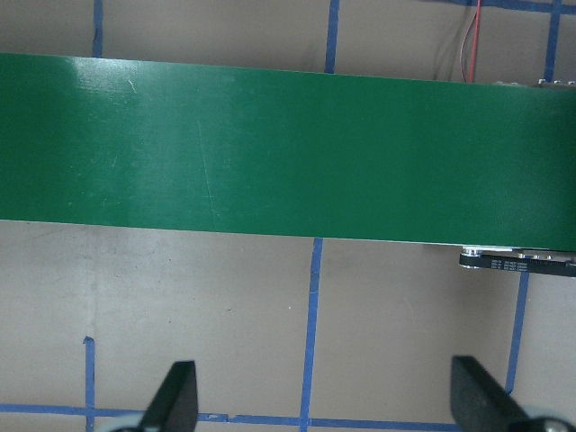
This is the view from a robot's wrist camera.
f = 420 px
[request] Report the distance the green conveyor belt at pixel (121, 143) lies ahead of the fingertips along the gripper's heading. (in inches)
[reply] about 8.9 inches
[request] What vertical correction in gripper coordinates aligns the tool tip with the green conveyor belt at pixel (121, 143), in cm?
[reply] up by 9.8 centimetres
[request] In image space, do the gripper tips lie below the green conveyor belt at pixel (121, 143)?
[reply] yes
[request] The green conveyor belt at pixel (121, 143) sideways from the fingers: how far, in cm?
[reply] left by 16.3 centimetres
